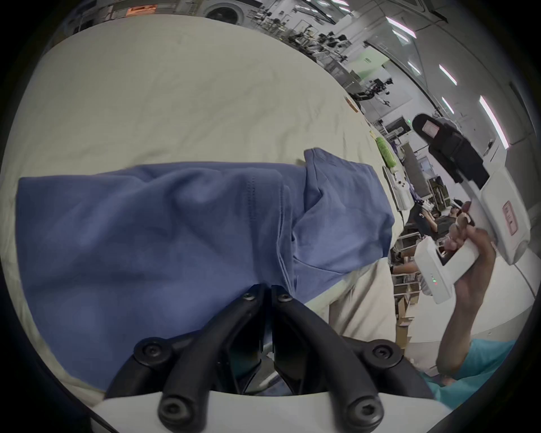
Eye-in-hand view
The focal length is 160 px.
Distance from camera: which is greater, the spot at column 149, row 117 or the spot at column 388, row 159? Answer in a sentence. The spot at column 388, row 159 is more distant.
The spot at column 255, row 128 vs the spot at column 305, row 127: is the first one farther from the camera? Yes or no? No.
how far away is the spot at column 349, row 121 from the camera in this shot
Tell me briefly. Estimated at 17 inches.
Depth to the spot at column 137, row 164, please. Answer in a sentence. I'd say 4 inches.
